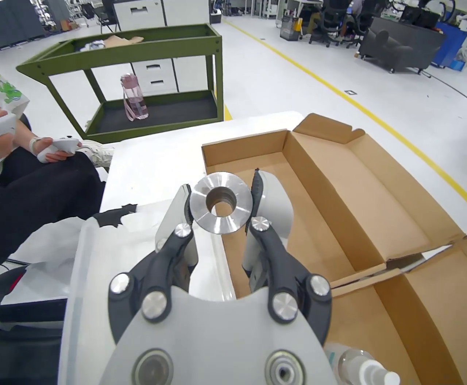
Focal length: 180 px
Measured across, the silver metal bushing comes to 4 centimeters.
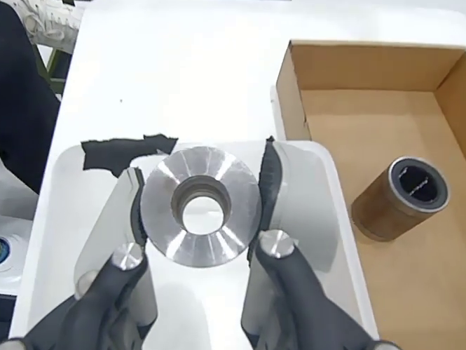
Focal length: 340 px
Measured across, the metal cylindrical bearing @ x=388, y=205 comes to 5 centimeters.
